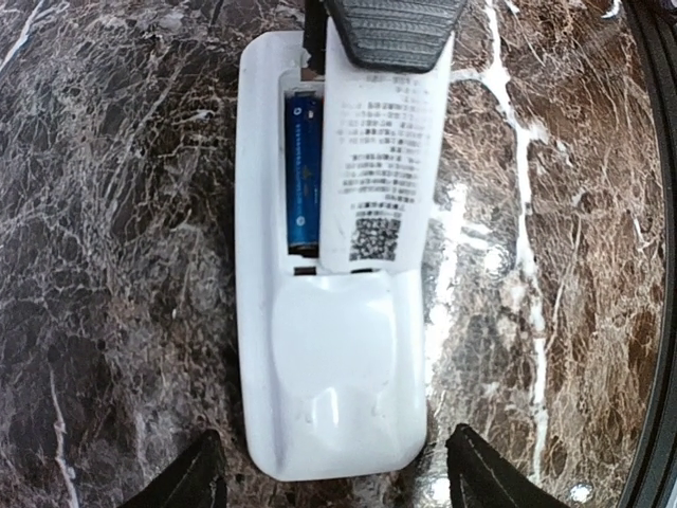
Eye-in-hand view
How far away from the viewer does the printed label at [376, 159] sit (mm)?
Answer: About 70 millimeters.
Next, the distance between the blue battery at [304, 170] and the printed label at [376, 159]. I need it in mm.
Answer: About 26 millimeters.
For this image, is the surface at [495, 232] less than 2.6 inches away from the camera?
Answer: No.
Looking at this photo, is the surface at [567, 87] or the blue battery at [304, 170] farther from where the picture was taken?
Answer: The surface at [567, 87].
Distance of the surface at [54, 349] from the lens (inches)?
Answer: About 4 inches.
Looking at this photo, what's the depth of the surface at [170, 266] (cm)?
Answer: About 10 centimeters.
